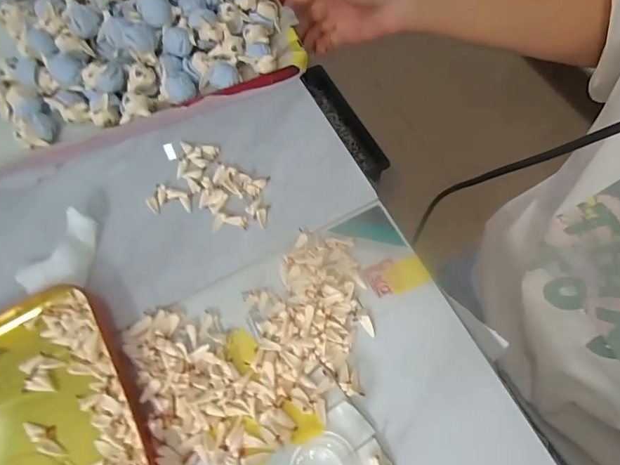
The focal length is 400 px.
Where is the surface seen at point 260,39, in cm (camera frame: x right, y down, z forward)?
(-4.2, -16.4, 33.8)

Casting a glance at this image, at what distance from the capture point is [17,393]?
0.27 m

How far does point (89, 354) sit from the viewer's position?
26.5cm

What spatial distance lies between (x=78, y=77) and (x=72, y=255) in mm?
147

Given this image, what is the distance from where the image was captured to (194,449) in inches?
9.49

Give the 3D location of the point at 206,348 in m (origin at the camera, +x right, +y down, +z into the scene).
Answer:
(-0.063, 0.070, 0.257)

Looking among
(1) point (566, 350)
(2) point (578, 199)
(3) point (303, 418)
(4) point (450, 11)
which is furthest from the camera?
(4) point (450, 11)

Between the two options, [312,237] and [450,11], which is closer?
[312,237]

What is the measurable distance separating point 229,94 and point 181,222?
0.11 metres

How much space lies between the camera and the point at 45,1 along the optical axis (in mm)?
321

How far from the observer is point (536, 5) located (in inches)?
12.26

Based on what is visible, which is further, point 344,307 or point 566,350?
point 566,350

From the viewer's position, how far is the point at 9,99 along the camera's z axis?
0.34 meters

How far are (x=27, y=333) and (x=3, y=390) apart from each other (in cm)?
3.4

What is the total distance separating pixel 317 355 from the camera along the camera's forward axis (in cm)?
25.1

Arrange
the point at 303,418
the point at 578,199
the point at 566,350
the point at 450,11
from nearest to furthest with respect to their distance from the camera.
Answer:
the point at 303,418 < the point at 578,199 < the point at 566,350 < the point at 450,11

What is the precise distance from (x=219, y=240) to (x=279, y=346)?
3.39 inches

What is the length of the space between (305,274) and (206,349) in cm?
7.6

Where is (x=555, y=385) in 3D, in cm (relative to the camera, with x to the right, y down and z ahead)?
(18.3, 11.3, 29.2)

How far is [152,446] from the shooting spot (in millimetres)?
240

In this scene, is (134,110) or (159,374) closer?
(159,374)

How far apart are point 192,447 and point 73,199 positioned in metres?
0.20

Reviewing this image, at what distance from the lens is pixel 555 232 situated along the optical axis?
0.29 metres
